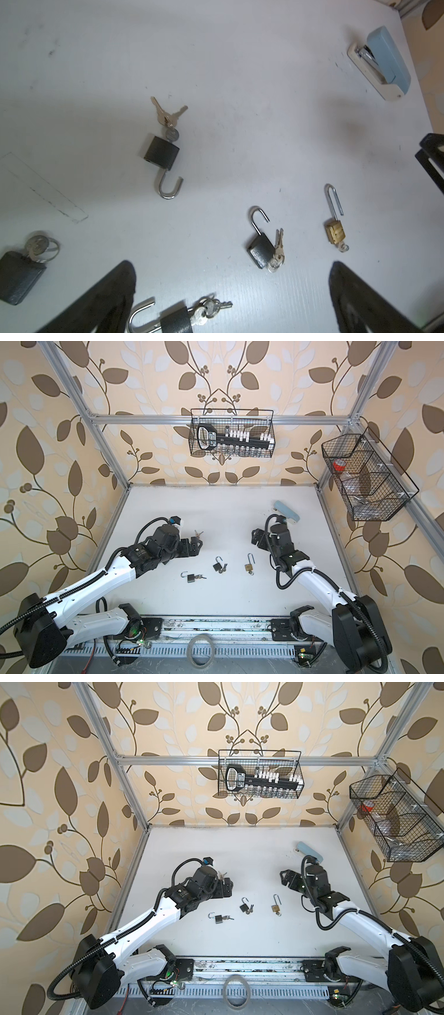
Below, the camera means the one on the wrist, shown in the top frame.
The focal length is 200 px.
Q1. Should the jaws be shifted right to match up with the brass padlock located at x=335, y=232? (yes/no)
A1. yes

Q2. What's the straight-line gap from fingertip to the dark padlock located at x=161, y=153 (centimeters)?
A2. 16.8

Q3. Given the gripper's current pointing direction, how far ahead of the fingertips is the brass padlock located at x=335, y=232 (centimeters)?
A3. 16.5

